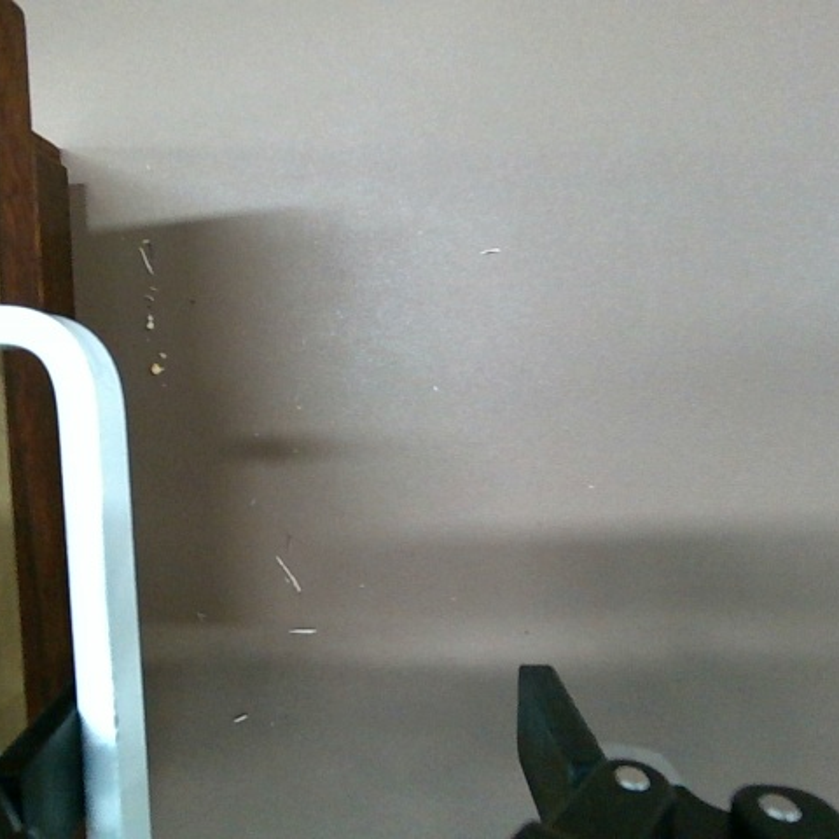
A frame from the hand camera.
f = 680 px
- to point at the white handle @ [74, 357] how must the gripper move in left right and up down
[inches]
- Translate 1.7 inches to the left and 3.1 inches up.
